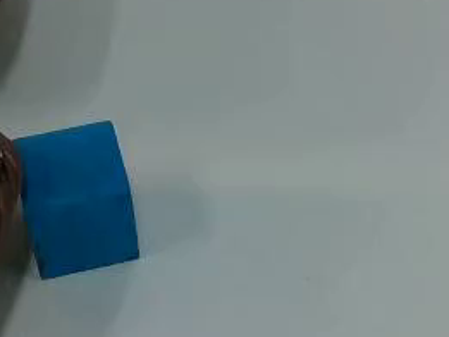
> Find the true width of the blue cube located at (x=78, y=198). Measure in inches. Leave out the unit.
1.9
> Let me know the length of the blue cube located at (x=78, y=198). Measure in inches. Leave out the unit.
2.7
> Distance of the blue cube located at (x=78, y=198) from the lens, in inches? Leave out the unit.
18.5
